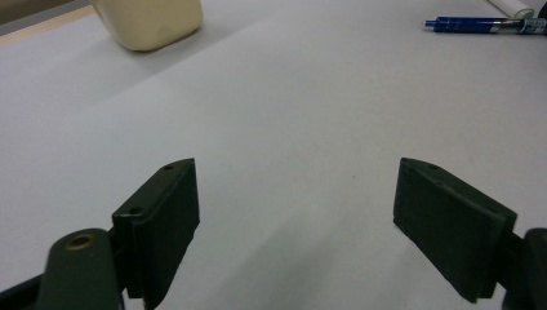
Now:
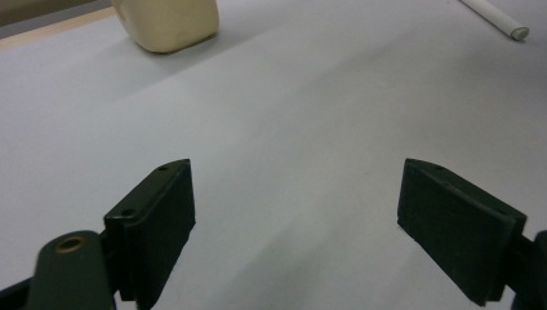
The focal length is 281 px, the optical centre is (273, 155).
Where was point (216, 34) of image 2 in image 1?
[199, 29]
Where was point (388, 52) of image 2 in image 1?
[379, 39]
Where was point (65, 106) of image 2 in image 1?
[44, 112]
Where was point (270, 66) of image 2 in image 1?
[257, 60]
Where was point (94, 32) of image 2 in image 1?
[74, 33]
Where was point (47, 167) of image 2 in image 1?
[26, 178]
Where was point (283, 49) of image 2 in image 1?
[270, 41]
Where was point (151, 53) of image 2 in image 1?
[133, 52]
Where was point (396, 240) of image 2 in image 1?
[392, 239]
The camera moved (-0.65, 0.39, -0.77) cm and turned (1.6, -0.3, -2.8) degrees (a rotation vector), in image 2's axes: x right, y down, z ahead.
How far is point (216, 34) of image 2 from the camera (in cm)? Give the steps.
In image 1: (199, 29)
Lens distortion: small
Without the rotation = (199, 29) rotated by (-1.6, 0.3, 2.8) degrees = (207, 35)
Disparity in x = 207 − 216 = -9 px, too small to triangulate
Depth ≈ 30.2 cm
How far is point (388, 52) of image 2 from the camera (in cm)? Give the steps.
In image 1: (379, 39)
Lens distortion: small
Without the rotation = (379, 39) rotated by (-1.6, 0.3, 2.8) degrees = (385, 53)
Disparity in x = 385 − 388 = -3 px, too small to triangulate
Depth ≈ 26.8 cm
